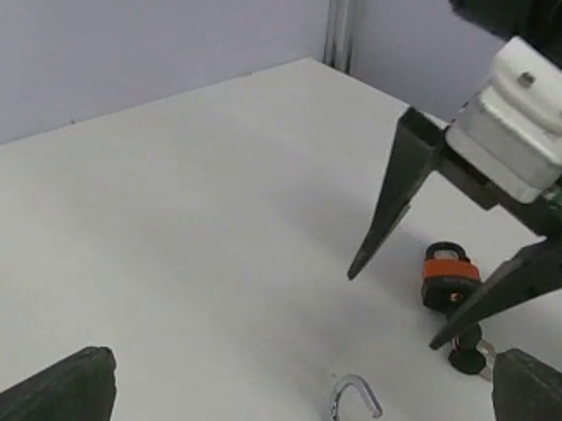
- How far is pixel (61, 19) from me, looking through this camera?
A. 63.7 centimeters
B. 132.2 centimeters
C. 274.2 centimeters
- A
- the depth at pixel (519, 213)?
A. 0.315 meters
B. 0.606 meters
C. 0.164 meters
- A
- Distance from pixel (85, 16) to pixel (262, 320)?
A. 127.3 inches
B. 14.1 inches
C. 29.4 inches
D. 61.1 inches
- B
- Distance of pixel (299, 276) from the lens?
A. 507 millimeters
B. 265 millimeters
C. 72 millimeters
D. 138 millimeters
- A
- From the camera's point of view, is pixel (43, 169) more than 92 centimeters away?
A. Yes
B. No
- B
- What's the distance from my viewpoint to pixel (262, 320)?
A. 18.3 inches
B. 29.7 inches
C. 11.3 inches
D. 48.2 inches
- A
